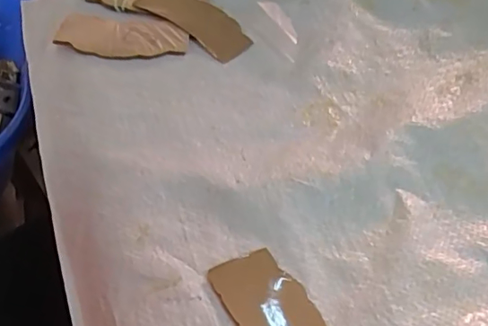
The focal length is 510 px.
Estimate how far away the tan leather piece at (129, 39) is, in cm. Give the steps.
Edges: (54, 35), (189, 39)
True span ≈ 11.6 cm
Span in the image = √((189 - 54)² + (39 - 35)²) = 135 px
Distance from the camera = focal length · true span / span in the image = 510 · 11.6 / 135 = 43.8 cm
